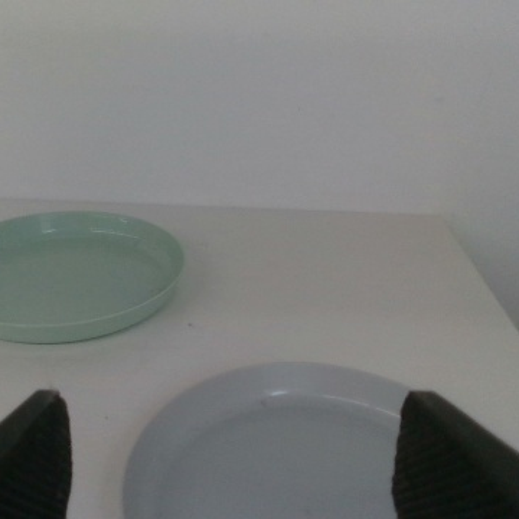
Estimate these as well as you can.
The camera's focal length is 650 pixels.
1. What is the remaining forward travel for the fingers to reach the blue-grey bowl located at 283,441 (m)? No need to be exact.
~0.20 m.
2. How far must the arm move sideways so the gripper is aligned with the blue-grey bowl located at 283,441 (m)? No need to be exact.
Right: 0.04 m.
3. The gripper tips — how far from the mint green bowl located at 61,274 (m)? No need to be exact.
~0.41 m.
